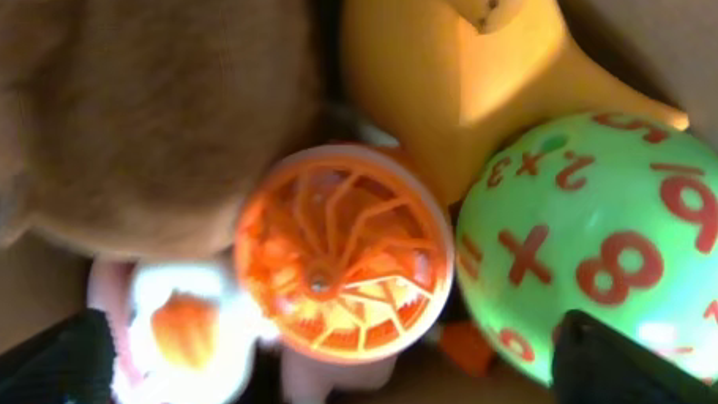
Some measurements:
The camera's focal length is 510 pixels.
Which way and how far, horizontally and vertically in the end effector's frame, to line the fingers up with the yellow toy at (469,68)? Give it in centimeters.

right: 3.1 centimeters; up: 4.2 centimeters

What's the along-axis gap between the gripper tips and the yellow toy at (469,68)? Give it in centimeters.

3.2 centimeters

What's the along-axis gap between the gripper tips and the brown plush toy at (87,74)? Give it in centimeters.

2.4 centimeters

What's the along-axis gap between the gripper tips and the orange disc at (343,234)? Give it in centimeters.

1.7 centimeters

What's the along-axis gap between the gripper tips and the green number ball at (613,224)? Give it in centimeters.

0.7 centimeters

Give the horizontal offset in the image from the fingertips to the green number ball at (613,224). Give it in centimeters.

right: 5.4 centimeters

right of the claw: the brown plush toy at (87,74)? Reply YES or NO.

NO

